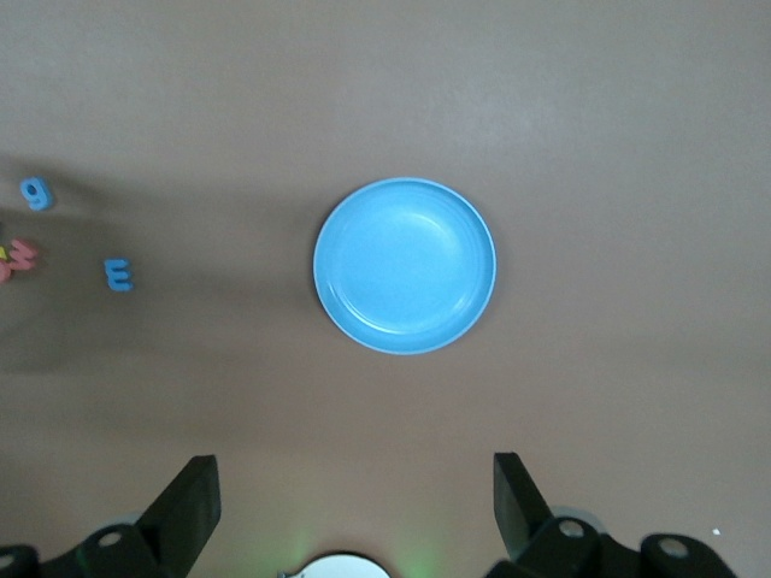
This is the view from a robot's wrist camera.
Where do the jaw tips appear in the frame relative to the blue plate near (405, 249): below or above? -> Below.
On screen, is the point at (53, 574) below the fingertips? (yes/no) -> Yes.
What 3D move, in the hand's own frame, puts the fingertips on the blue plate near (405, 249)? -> Right 0.033 m, then up 0.064 m, then forward 0.363 m.
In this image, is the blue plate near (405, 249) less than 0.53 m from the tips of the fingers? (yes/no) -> Yes.
